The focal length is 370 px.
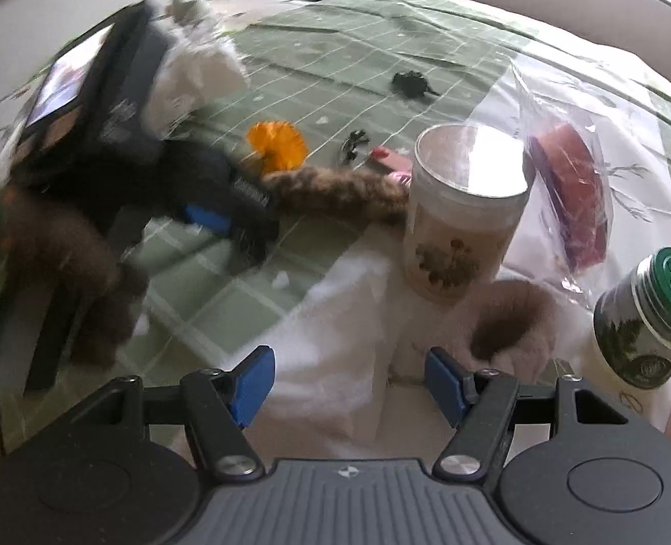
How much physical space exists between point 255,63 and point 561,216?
1.646 ft

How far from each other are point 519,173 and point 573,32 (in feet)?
6.366

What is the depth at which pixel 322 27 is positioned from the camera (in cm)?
63.2

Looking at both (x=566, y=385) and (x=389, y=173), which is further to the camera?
(x=389, y=173)

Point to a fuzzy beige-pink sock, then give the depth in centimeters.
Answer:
(516, 323), 19.1 centimeters

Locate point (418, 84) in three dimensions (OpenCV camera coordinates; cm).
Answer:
(10.9, -25.1, 45.5)

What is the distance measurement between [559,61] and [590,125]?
0.985 ft

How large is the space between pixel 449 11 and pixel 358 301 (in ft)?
2.940

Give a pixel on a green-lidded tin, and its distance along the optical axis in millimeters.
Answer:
(658, 313), 166 millimeters

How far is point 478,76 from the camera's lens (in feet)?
1.642

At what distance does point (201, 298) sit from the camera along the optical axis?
0.843ft

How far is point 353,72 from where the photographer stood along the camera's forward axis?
48.8cm

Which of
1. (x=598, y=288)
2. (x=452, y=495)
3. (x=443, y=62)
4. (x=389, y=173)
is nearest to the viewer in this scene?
(x=452, y=495)

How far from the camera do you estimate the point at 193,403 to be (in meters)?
0.076

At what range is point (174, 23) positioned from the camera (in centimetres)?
65.8

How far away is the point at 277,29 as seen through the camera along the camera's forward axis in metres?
0.637

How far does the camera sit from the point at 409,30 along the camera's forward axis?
2.065 feet

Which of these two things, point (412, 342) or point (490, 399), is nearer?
point (490, 399)

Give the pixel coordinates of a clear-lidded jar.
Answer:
(460,216)

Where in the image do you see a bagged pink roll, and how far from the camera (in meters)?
(572, 186), 0.174 meters

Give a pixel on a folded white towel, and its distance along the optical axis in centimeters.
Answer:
[338,328], 24.5 centimeters

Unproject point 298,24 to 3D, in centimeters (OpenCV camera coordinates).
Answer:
(-8.0, -50.5, 65.5)
